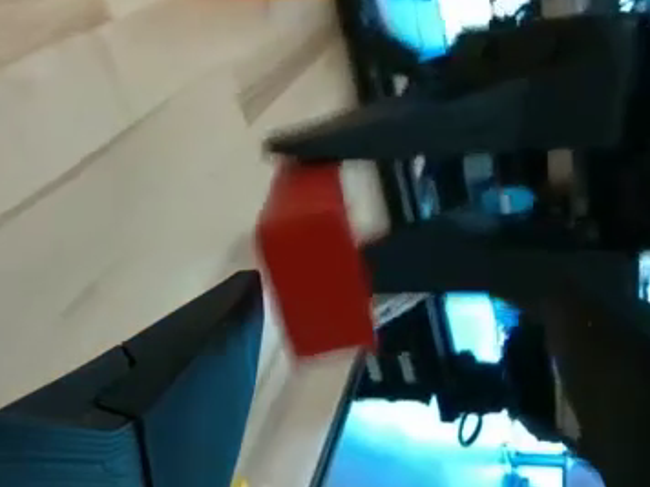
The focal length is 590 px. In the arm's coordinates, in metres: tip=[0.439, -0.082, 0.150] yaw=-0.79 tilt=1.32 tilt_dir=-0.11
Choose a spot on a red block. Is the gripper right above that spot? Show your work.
Red block: pixel (309, 250)
Where the gripper would land: (315, 301)
Gap right in the image ≈ -0.003 m
Gap up in the image ≈ 0.008 m
Image right, in the arm's axes = (cos(yaw), sin(yaw)) = (cos(-0.79), sin(-0.79)) = (0.704, -0.710)
Image up, in the arm's axes = (-sin(yaw), cos(yaw)) = (0.710, 0.704)
Move = gap right × image right + gap up × image up = -0.003 × (0.704, -0.710) + 0.008 × (0.710, 0.704) = (0.004, 0.008) m
Goal = tip + move = (0.439, -0.082) + (0.004, 0.008) = (0.443, -0.074) m
Distance to move = √(0.004² + 0.008²) = 0.009 m
Lined up (within 0.02 m)? 0.009 < 0.02, so yes
